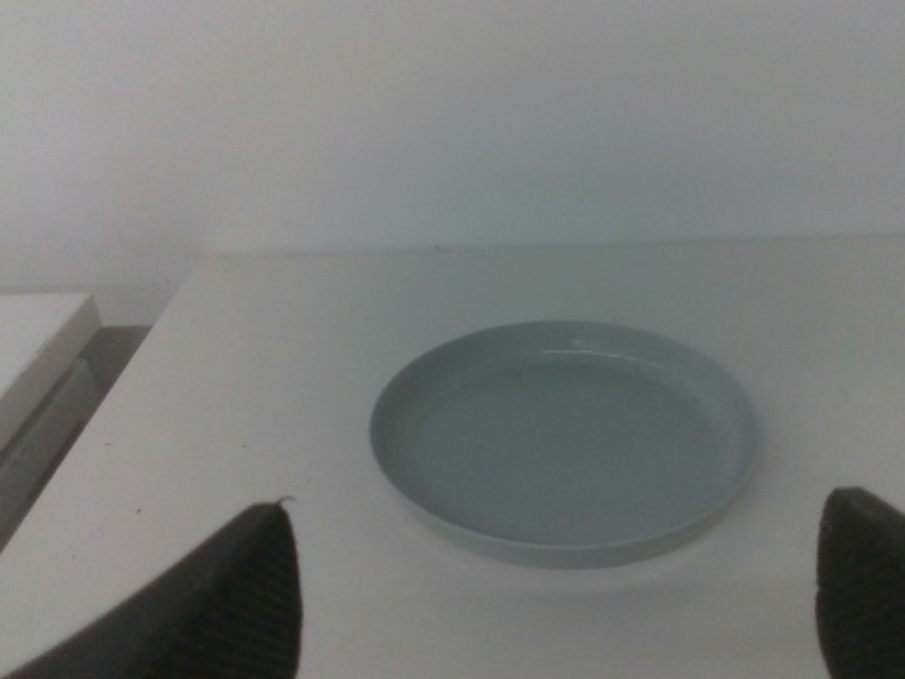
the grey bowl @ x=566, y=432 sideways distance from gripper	1.4 cm right.
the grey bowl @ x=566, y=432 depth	42.4 cm.
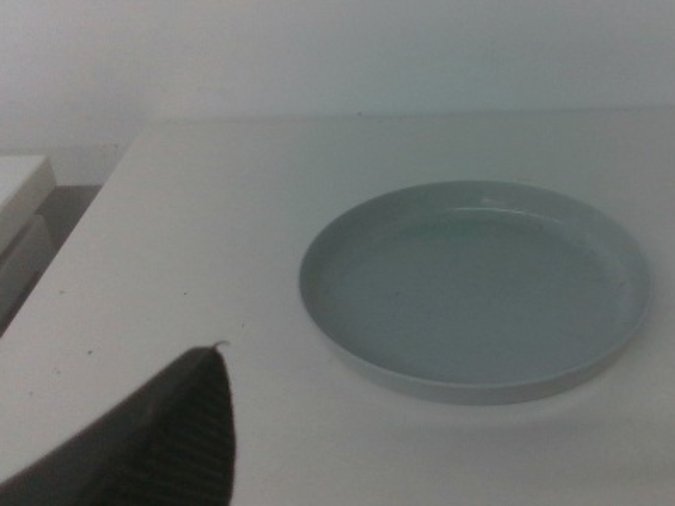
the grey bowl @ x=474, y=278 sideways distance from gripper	1.4 cm right.
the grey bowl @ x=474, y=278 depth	42.8 cm.
